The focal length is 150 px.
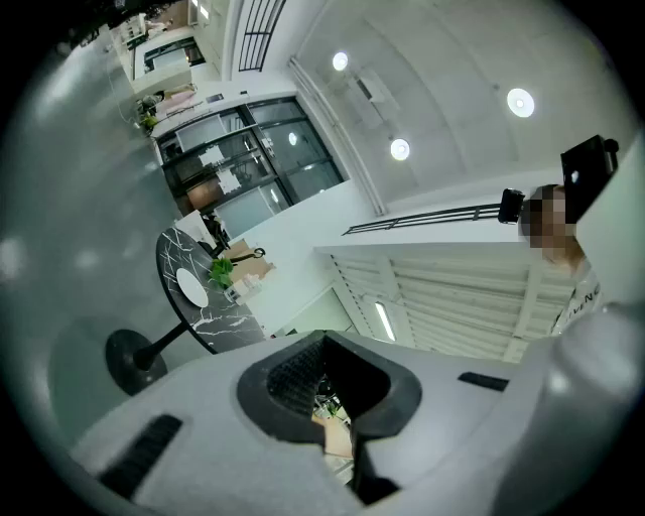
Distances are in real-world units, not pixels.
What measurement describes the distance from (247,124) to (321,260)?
4.408 metres

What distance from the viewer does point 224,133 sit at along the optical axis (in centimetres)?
293.6

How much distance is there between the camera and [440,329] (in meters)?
2.175

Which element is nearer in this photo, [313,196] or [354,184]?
[313,196]

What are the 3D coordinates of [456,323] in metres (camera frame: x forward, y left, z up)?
(1.846, -2.103, -1.045)

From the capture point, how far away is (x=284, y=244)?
3.600 metres

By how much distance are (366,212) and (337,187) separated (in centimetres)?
119.9

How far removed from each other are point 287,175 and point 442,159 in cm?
390.2

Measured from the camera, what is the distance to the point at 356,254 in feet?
8.890

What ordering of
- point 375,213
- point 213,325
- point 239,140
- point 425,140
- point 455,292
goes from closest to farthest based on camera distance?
point 213,325 → point 455,292 → point 425,140 → point 239,140 → point 375,213

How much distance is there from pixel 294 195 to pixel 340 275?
2.584 meters

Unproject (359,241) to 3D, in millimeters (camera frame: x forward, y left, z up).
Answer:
(2657, -643, 282)

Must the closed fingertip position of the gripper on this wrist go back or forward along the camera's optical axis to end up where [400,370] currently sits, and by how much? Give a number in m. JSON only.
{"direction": "back", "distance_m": 0.055}

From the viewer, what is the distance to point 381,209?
4.397 meters

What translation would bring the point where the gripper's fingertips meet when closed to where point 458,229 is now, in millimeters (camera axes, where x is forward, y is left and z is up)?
(1273, -1523, 371)

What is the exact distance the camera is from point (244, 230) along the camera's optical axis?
3477 millimetres

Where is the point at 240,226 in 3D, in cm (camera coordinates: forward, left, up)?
(343.0, 202.8, 76.0)

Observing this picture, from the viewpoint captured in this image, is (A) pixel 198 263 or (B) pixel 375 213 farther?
(B) pixel 375 213

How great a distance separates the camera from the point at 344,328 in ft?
15.282

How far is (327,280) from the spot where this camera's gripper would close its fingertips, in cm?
408.1

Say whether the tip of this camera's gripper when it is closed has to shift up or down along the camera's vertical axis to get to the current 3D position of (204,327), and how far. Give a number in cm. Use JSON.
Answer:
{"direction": "down", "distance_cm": 15.5}

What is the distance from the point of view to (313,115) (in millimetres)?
3645

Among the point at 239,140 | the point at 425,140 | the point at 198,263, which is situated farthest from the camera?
the point at 239,140

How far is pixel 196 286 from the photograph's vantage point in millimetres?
456

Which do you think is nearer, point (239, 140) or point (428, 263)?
point (428, 263)

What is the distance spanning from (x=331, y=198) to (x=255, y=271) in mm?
2752

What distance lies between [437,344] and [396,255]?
2.259 m
